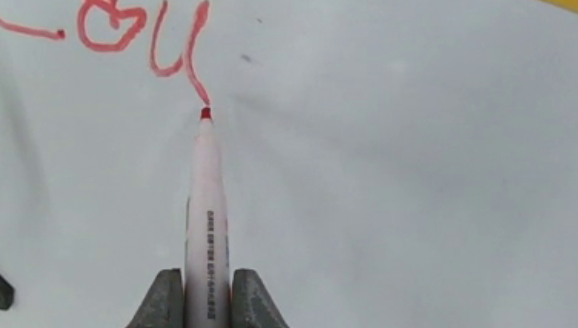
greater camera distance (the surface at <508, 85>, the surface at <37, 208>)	the surface at <37, 208>
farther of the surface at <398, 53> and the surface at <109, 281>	the surface at <109, 281>
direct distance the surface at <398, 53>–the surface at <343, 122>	3 centimeters
